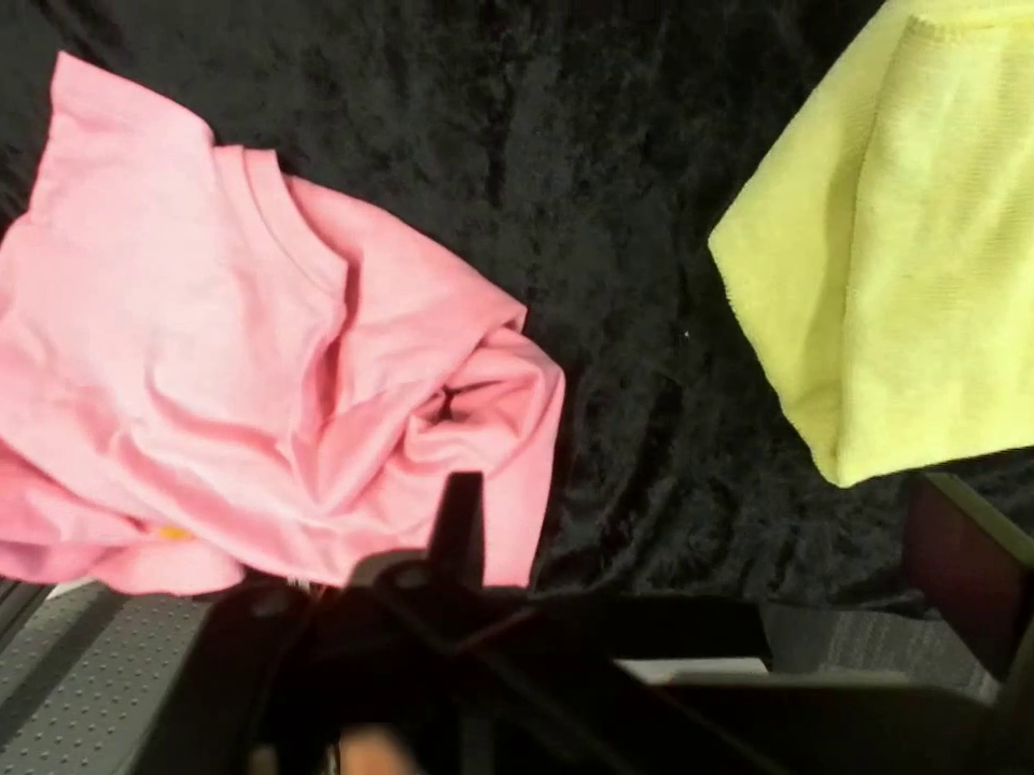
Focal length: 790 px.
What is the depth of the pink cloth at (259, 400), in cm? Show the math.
True span ≈ 17.3 cm
Endpoints: (181, 594), (343, 194)
Apparent span = √((343 − 181)² + (594 − 194)²) = 432 px
Depth = focal length × true span ÷ apparent span = 790 × 17.3 ÷ 432 = 31.6 cm
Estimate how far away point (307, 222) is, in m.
0.29
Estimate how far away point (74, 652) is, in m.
1.09
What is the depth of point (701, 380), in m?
0.31
